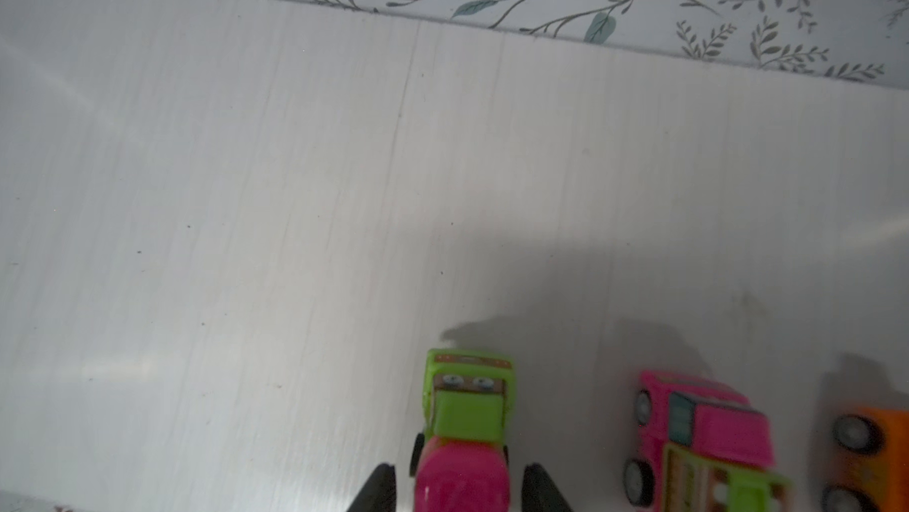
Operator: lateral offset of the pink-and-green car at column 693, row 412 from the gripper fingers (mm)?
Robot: I'd say 64mm right.
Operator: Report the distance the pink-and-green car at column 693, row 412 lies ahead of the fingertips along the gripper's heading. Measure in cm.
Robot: Approximately 0.5cm.
